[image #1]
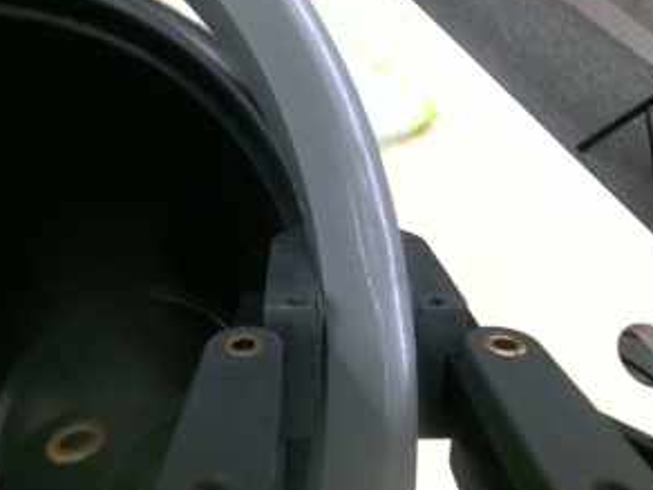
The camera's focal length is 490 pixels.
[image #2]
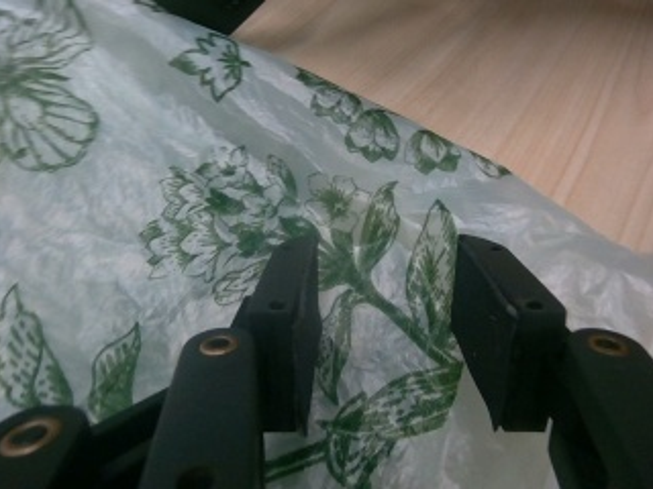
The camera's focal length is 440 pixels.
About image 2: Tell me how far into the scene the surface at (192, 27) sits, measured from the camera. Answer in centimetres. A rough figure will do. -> 14
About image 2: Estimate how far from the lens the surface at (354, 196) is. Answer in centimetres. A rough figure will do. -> 11
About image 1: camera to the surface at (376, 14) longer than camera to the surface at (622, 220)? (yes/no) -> yes
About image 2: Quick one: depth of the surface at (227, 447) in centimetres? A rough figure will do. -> 5
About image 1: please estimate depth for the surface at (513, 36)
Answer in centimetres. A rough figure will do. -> 140
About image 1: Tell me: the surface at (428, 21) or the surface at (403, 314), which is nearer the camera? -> surface at (403, 314)
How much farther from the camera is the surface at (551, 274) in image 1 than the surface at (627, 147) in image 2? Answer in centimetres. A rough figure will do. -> 25
